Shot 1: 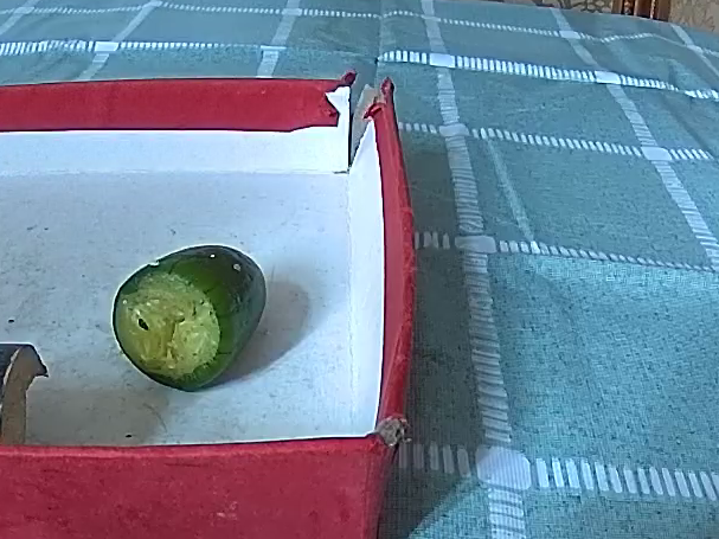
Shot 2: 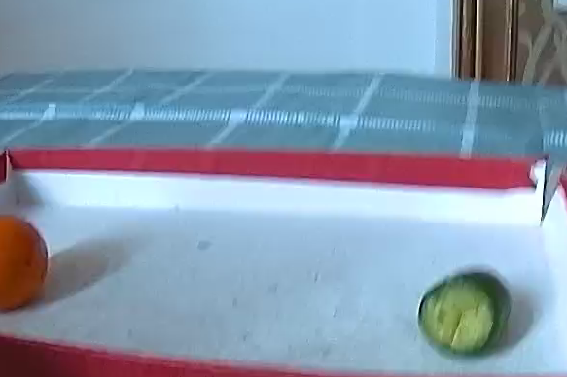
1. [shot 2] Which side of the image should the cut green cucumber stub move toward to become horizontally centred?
left
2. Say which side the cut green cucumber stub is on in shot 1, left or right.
left
